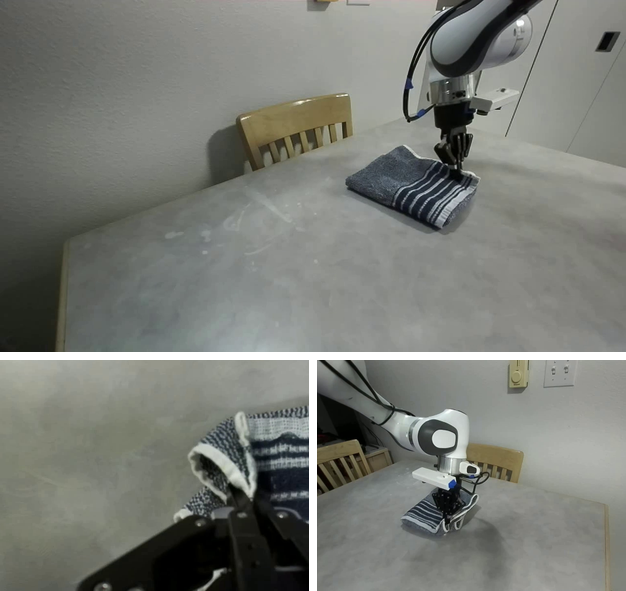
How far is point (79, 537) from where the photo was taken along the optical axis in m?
0.214

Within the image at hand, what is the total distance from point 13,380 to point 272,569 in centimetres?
20.4

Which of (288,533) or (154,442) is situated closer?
(288,533)

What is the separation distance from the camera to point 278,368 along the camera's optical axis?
19.4 cm

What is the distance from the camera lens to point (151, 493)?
20.7cm

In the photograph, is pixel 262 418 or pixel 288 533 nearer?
pixel 288 533

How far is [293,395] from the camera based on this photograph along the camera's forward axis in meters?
0.194

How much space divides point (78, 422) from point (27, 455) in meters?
0.041

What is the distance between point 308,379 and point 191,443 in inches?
3.64

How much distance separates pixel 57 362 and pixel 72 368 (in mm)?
11

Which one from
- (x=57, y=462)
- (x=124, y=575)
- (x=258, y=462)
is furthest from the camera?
(x=57, y=462)

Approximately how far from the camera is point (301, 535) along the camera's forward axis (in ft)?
0.329

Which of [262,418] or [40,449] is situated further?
[40,449]

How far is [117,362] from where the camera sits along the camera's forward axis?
20.5 centimetres

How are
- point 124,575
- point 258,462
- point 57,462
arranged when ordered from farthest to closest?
1. point 57,462
2. point 258,462
3. point 124,575

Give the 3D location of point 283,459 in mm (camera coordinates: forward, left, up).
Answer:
(184, -84, 10)

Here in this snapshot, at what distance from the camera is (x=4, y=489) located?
217mm

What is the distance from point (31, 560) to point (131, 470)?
0.302 feet

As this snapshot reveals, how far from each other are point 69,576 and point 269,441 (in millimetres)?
165

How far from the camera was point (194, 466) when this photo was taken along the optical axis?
0.629ft

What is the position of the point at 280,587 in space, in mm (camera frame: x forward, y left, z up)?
(74, -33, -29)

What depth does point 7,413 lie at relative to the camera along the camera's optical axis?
214mm

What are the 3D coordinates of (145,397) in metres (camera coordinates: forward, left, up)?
(0.204, 0.006, 0.054)
